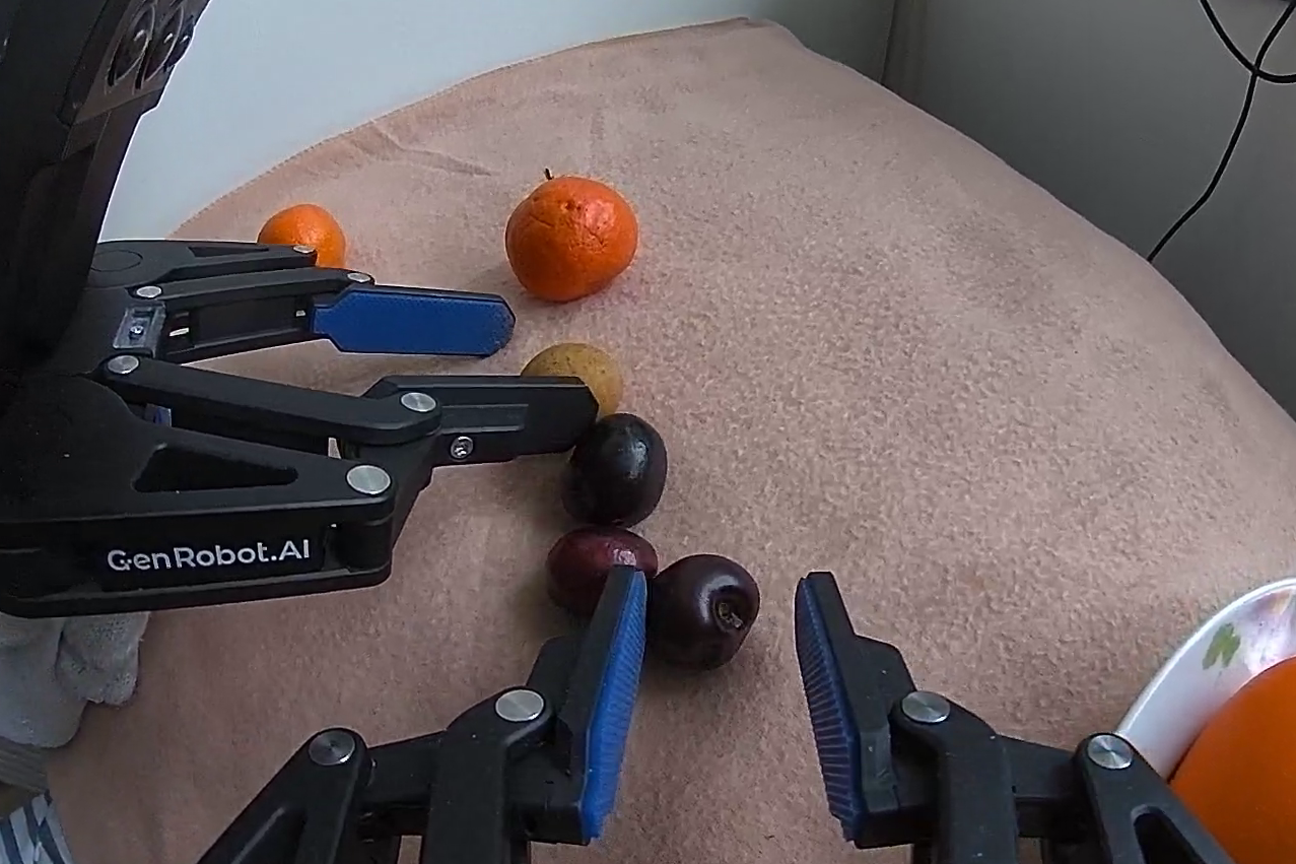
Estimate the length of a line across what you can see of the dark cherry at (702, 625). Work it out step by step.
True size ~ 2.4 cm
Opposite edges: (701, 669), (705, 554)
Size in the image = sqrt((705 - 701)**2 + (669 - 554)**2) = 115 px
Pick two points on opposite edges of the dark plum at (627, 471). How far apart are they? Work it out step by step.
True size ~ 2.3 cm
Opposite edges: (568, 462), (665, 478)
Size in the image = sqrt((665 - 568)**2 + (478 - 462)**2) = 98 px
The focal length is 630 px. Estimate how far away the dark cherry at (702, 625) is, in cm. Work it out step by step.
Depth = focal length * true size / size in the image = 630 * 2.4 / 115 = 13.1 cm
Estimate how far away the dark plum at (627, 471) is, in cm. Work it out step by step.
Depth = focal length * true size / size in the image = 630 * 2.3 / 98 = 14.8 cm
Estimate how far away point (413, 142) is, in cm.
25.3
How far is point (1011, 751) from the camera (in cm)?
7.2
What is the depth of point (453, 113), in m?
0.27
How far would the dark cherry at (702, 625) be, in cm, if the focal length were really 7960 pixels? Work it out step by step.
Depth = focal length * true size / size in the image = 7960 * 2.4 / 115 = 166.1 cm
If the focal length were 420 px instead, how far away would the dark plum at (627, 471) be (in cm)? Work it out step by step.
Depth = focal length * true size / size in the image = 420 * 2.3 / 98 = 9.9 cm
